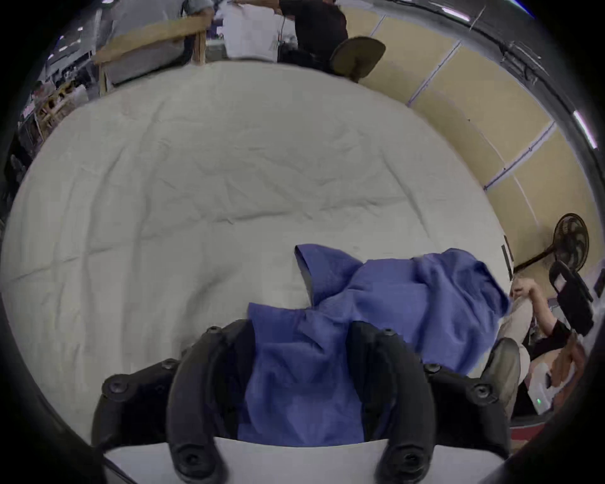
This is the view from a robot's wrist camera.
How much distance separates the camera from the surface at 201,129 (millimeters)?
197 mm.
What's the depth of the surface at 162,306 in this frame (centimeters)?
10.8 cm.
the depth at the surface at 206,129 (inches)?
7.9 in.
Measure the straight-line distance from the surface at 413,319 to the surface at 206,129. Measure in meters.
0.345 m.
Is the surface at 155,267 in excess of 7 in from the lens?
No.
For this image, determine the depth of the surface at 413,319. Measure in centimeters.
14.1 cm.
